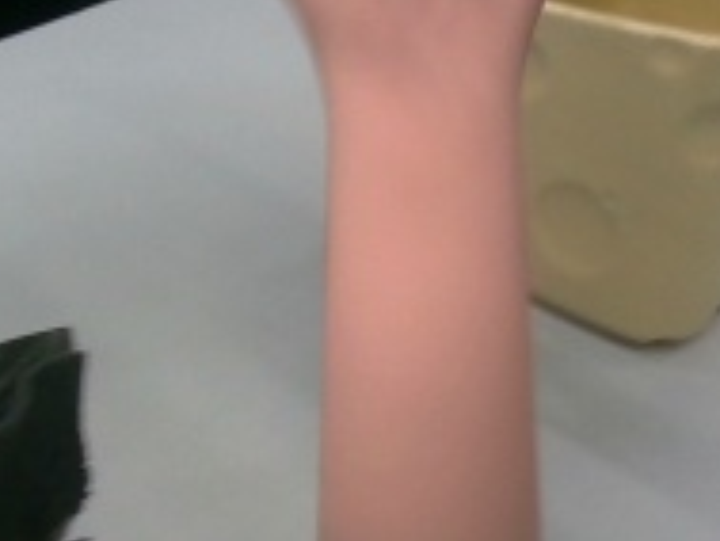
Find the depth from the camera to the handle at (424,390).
10.1 centimetres
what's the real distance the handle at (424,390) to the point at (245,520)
15.2 centimetres
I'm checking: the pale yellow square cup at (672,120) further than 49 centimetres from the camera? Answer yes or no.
no
